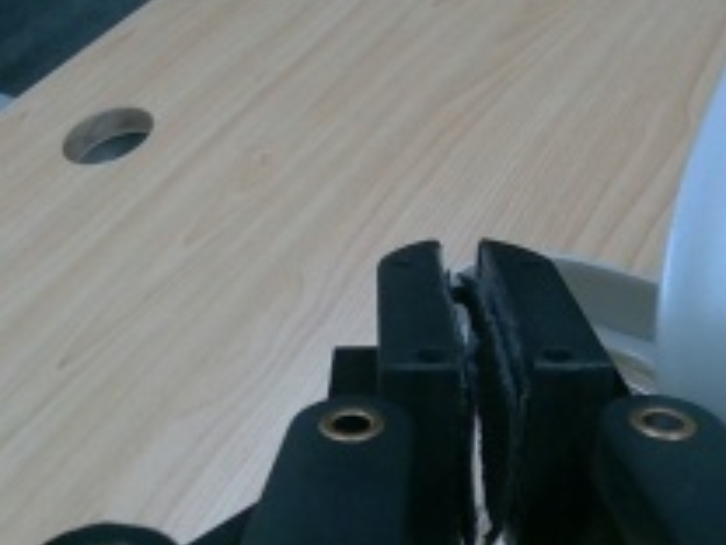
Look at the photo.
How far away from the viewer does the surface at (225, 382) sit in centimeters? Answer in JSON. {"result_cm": 29.2}
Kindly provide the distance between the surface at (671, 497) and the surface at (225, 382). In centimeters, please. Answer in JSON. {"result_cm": 24.5}
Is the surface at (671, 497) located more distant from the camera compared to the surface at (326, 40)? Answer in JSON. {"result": false}
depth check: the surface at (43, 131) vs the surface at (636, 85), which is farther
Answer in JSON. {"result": "surface at (43, 131)"}
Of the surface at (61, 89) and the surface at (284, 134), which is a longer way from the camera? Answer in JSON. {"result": "surface at (61, 89)"}
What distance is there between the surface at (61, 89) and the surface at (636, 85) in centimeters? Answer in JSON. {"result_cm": 32.2}
